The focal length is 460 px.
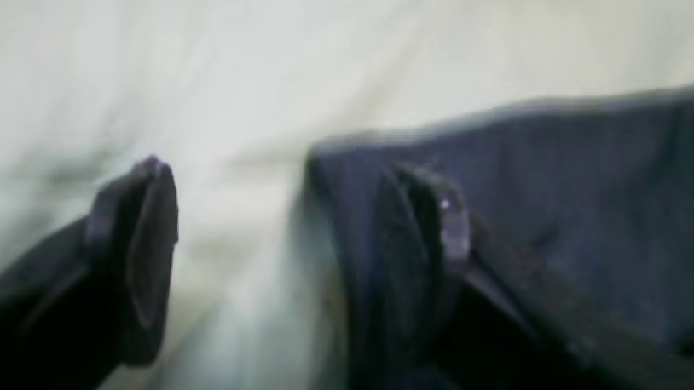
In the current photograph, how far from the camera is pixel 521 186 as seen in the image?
0.182 meters

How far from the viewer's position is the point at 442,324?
0.084 m

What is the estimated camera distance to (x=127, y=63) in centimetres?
17.2

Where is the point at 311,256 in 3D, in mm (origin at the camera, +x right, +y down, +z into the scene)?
(-14, 23, 171)

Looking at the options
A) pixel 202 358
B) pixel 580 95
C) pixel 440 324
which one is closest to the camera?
pixel 440 324

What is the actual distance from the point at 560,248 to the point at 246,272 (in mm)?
114

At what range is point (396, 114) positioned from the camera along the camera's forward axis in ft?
0.640

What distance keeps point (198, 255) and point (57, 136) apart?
67mm

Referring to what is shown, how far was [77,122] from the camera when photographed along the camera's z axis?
0.161 meters

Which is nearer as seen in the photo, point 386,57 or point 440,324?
point 440,324

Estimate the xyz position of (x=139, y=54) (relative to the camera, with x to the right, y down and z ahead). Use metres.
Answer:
(-0.081, -0.054, 0.174)

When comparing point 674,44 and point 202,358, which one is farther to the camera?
point 674,44

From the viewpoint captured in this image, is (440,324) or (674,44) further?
(674,44)

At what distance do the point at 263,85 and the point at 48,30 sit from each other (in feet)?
0.276

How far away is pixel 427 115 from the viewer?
198 millimetres

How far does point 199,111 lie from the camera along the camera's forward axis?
17.5 centimetres

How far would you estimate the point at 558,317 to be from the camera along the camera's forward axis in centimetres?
6.7

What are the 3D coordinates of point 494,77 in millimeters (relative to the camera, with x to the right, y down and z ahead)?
(61, -49, 210)

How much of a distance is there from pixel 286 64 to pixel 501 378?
150mm

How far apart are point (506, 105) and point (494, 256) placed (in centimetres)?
14.3

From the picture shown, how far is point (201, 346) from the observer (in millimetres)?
153

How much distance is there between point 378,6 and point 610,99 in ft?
0.352

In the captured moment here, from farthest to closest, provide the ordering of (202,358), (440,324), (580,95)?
(580,95) > (202,358) > (440,324)
